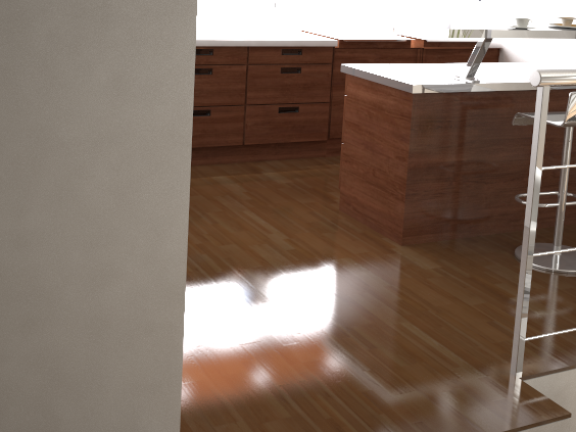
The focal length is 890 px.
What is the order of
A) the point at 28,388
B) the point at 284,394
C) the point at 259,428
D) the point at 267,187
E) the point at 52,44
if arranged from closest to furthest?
the point at 52,44 → the point at 28,388 → the point at 259,428 → the point at 284,394 → the point at 267,187

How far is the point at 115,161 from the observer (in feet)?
7.40

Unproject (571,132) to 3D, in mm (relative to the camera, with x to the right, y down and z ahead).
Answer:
(1316, -383, 4097)

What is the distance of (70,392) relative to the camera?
239cm

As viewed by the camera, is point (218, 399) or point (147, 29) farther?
point (218, 399)

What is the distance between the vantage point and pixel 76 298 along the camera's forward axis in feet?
7.60

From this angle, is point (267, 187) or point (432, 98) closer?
point (432, 98)

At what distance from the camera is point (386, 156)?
4409 millimetres

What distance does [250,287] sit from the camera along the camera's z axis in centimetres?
377

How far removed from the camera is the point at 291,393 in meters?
2.95

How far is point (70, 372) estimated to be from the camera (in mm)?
2371

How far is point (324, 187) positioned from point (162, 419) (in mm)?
2921

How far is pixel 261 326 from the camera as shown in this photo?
3.42m

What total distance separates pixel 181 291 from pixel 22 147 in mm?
582

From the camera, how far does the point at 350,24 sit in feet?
21.4

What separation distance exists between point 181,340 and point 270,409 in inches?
19.7

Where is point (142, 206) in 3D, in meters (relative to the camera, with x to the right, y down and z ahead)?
(-0.37, -0.03, 2.32)

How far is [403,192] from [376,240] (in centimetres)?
29

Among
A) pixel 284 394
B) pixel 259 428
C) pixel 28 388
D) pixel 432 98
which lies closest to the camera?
pixel 28 388

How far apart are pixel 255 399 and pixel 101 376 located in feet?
2.09

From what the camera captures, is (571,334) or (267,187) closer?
(571,334)

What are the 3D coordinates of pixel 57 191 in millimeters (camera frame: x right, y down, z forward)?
(-558, -62, 2213)

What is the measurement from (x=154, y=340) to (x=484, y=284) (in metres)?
1.91
